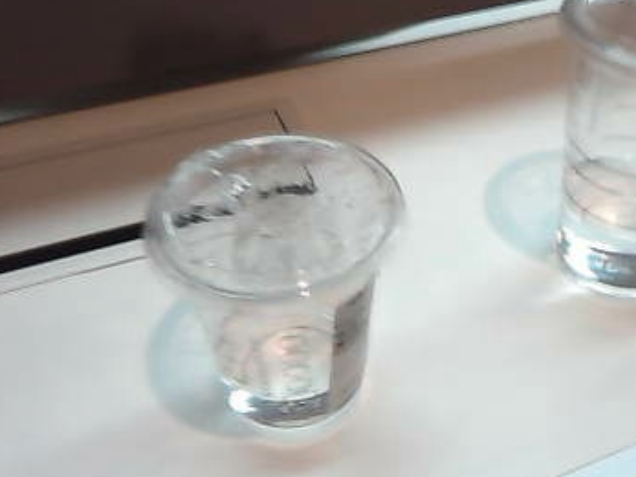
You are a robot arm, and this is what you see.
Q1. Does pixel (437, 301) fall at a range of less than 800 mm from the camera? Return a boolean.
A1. true

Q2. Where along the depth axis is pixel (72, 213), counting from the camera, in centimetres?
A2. approximately 48.4 cm

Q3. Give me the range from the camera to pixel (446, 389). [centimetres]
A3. approximately 37.5 cm

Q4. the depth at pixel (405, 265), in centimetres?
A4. approximately 43.5 cm

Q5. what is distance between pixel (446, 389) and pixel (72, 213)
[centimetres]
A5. approximately 23.6 cm

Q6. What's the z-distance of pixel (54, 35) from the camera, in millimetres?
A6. approximately 514 mm

